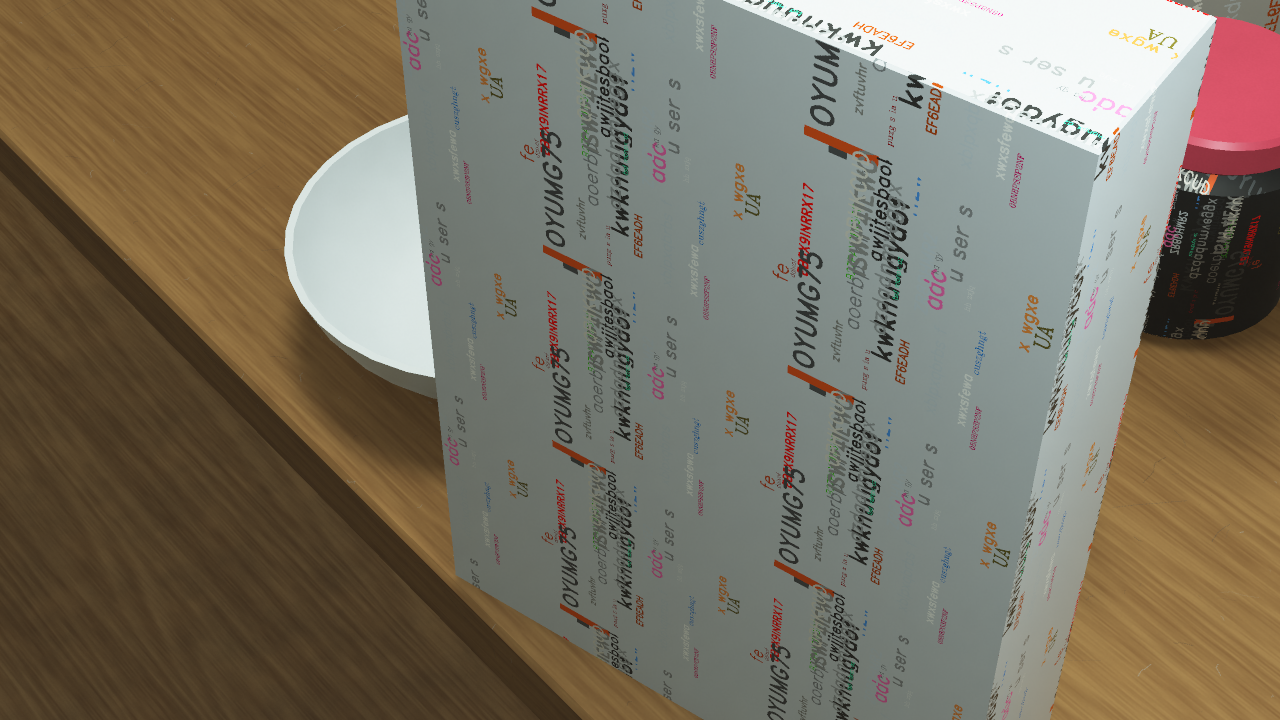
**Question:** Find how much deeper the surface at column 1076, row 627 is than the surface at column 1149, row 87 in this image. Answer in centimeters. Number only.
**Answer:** 25.1

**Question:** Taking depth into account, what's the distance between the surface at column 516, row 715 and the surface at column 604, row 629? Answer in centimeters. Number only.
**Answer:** 110.2

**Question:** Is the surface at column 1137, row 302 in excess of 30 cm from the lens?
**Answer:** Yep

